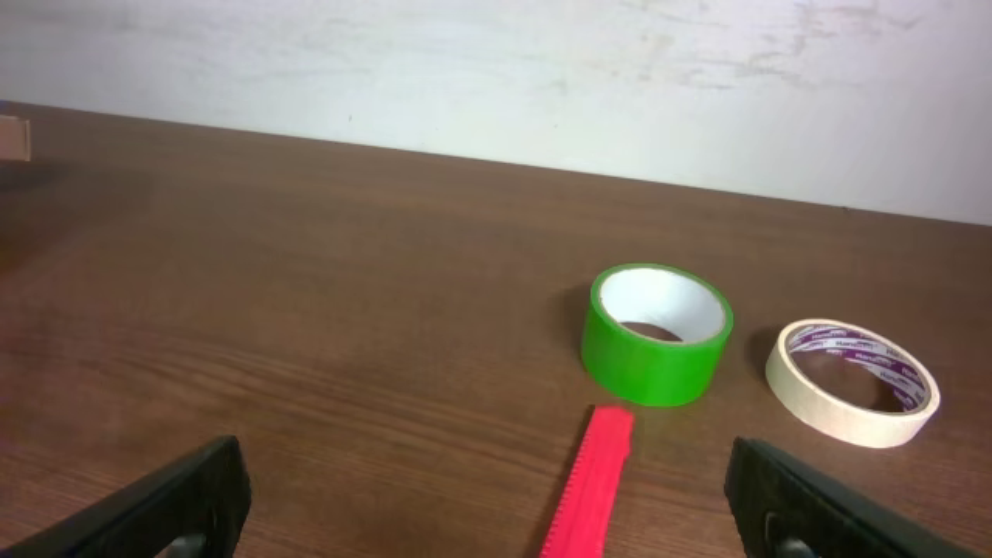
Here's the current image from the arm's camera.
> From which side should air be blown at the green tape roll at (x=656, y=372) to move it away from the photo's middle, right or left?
left
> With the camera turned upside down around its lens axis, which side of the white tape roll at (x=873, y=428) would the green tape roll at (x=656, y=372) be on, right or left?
right
